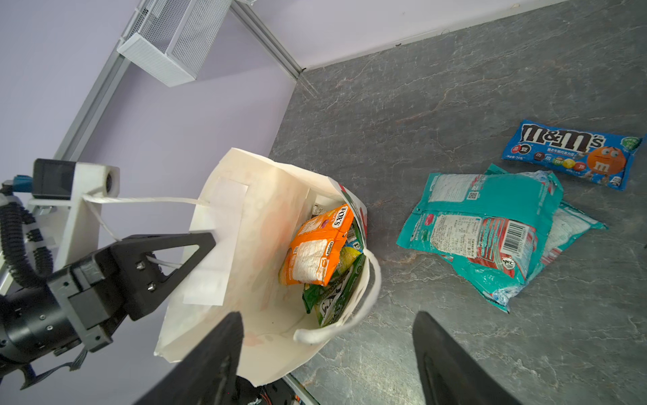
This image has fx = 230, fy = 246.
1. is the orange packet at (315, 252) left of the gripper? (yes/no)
yes
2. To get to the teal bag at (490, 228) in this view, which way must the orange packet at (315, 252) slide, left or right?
right
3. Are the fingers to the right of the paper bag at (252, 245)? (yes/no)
yes
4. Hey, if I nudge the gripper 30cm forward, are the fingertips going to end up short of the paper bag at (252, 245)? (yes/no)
no
